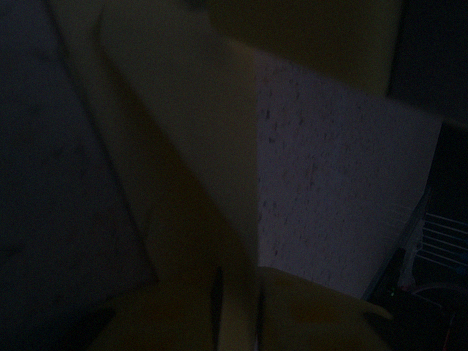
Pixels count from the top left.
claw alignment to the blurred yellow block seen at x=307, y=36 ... Right 1 centimetre, up 7 centimetres
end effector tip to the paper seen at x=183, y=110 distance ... 6 centimetres
